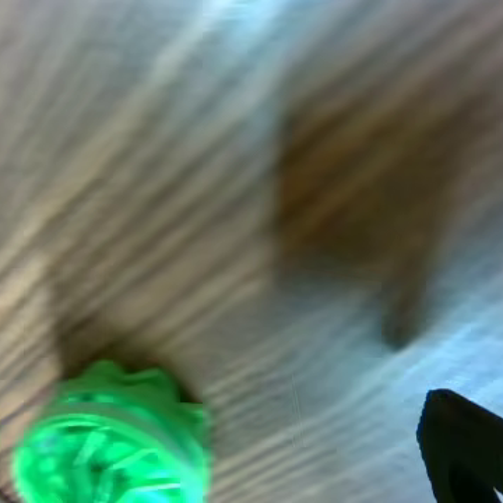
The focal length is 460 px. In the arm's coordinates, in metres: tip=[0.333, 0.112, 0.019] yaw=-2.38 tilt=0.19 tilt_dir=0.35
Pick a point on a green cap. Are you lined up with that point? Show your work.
Green cap: at (113, 447)
Going straight down, the gripper lands at: (217, 343)
Offset right in the image: about -0.022 m
Offset up in the image: about -0.017 m
Image right, in the arm's axes = (cos(yaw), sin(yaw)) = (cos(-2.38), sin(-2.38)) = (-0.724, -0.690)
Image up, in the arm's axes = (-sin(yaw), cos(yaw)) = (0.690, -0.724)
Move = offset right * image right + offset up * image up = -0.022 * (-0.724, -0.690) + (-0.017) * (0.690, -0.724) = (0.004, 0.027) m
Goal = tip + move = (0.333, 0.112) + (0.004, 0.027) = (0.337, 0.139) m
Length of the move = sqrt(0.004^2 + 0.027^2) = 0.027 m
Lined up (within 0.02 m)? 0.027 >= 0.02, so no
